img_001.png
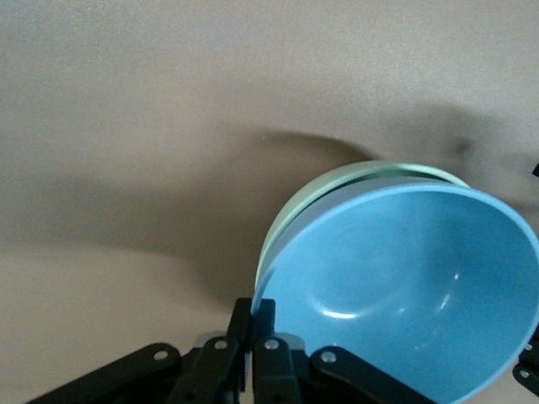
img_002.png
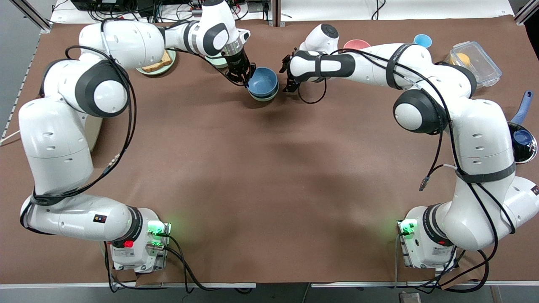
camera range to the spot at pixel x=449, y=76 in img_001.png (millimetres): 197
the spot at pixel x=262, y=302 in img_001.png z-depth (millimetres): 153
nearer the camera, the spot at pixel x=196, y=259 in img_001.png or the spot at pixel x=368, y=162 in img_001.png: spot at pixel x=368, y=162 in img_001.png
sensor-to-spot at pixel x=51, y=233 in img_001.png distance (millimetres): 206
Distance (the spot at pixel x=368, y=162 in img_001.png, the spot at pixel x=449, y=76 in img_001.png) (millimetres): 76
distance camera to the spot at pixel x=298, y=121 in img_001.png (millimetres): 197
